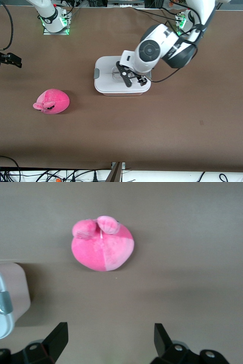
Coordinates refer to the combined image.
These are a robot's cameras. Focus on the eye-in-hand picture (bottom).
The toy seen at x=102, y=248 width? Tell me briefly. 7.5 in or so.
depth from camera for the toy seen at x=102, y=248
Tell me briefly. Approximately 15.4 in.
